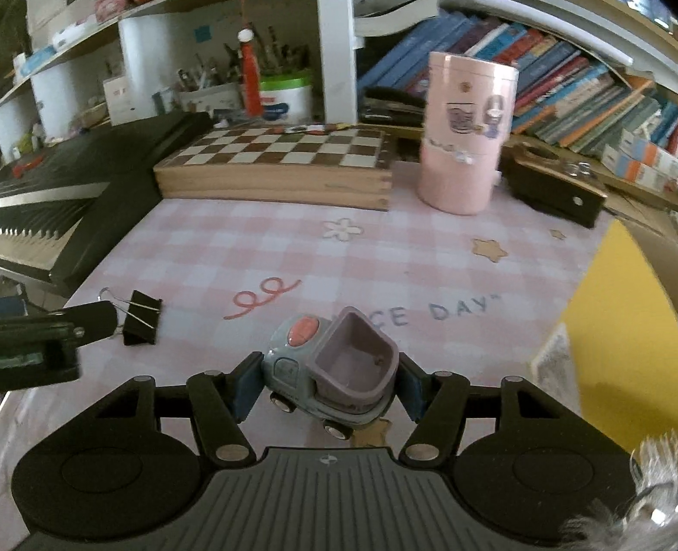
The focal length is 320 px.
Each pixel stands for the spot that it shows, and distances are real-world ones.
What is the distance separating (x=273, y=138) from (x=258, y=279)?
20.7 cm

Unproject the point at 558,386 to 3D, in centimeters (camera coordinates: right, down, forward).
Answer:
(12.1, 6.0, 14.0)

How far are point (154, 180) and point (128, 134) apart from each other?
192mm

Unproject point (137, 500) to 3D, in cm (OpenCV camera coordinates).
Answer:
(-3.3, 3.7, 3.6)

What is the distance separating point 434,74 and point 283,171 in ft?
0.583

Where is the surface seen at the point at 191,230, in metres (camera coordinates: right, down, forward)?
(-0.151, -0.047, 0.306)

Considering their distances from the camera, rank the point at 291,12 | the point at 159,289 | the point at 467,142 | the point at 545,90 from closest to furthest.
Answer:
the point at 159,289 < the point at 467,142 < the point at 545,90 < the point at 291,12

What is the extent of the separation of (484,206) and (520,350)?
17.9 centimetres

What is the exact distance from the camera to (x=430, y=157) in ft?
0.982

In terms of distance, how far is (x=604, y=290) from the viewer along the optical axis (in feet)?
0.373

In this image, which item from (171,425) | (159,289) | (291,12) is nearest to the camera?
(171,425)

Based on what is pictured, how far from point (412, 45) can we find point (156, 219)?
0.426 metres

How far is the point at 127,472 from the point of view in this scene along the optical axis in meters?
0.041

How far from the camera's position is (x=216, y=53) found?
55.7 cm

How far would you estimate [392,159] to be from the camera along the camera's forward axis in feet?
1.017

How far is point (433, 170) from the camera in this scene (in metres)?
0.304

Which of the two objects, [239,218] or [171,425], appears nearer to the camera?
[171,425]

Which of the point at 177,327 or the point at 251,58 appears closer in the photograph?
the point at 177,327

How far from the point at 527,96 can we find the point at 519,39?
0.095 m

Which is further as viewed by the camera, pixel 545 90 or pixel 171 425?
pixel 545 90

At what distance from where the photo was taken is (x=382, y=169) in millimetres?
293

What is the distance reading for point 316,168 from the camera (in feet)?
0.991

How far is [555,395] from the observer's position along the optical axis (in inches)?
5.52
